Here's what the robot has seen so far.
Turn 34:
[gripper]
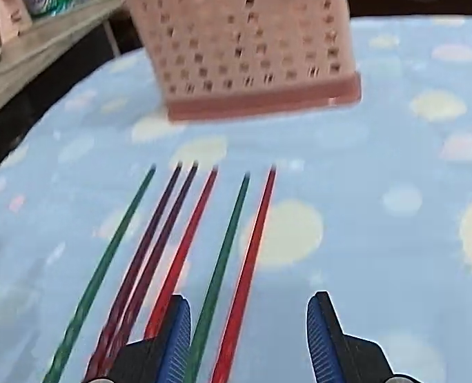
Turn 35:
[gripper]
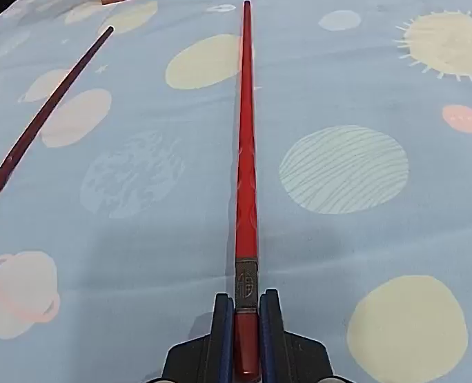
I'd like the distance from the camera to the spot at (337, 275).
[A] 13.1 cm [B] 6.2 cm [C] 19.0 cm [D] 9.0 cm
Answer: A
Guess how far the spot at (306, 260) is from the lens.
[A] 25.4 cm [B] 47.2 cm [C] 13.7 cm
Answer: C
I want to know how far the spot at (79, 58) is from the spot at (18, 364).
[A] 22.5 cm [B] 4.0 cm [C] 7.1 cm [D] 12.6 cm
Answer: A
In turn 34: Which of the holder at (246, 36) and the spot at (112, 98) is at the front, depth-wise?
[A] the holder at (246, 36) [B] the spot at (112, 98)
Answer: A
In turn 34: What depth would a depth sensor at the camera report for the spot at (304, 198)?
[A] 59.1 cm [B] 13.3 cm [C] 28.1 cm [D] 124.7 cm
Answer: C
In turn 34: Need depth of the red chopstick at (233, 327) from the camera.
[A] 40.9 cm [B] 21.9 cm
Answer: B
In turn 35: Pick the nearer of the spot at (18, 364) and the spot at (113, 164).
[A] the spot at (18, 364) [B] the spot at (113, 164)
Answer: A
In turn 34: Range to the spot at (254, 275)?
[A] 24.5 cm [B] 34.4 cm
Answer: A
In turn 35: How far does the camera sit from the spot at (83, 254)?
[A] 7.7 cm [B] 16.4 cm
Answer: B
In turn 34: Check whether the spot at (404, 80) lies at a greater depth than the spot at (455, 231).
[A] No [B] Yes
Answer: B
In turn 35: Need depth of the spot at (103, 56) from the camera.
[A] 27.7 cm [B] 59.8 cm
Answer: A
